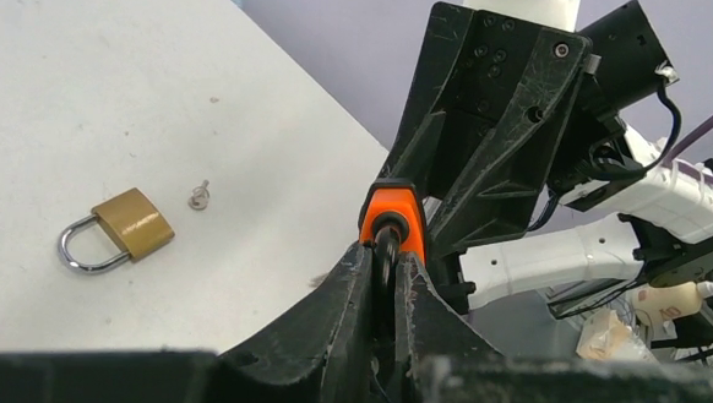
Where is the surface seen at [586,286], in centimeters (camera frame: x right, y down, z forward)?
(36.9, 13.6, 82.2)

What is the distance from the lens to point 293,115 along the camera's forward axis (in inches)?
30.87

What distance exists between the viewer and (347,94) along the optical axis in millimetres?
898

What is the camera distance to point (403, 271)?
12.0cm

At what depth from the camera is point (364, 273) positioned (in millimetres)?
119

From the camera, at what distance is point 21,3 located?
2.092 ft

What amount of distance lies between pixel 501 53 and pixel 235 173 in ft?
1.591

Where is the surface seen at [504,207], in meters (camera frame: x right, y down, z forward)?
(0.071, 0.003, 0.249)

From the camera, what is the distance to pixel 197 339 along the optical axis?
0.548m

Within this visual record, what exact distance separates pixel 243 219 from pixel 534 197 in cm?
45.2

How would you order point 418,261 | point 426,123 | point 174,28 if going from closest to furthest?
point 418,261 < point 426,123 < point 174,28

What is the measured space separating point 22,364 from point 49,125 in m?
0.627

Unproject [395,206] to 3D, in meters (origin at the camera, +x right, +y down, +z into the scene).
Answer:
(0.012, 0.001, 0.155)

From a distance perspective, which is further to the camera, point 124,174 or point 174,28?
point 174,28

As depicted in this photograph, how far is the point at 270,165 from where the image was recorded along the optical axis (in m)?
0.713

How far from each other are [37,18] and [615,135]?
63.9 cm

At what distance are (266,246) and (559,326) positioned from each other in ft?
1.723

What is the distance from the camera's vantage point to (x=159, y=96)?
673 mm

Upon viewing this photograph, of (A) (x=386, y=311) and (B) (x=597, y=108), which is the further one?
(B) (x=597, y=108)

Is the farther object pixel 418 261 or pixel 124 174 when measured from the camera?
pixel 124 174

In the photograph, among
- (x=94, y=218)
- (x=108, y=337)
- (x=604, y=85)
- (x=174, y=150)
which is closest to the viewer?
(x=604, y=85)

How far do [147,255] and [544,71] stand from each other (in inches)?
18.19

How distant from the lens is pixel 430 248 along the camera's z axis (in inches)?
8.07
